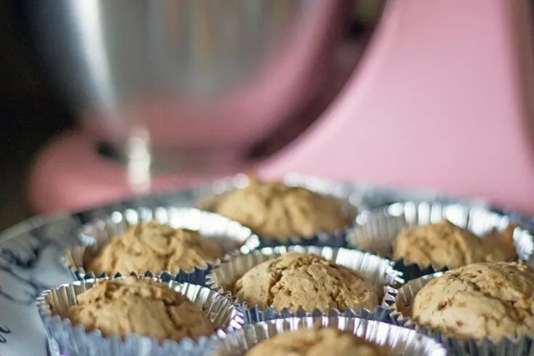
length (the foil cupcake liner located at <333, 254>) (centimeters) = 7
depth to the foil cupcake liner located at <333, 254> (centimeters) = 42
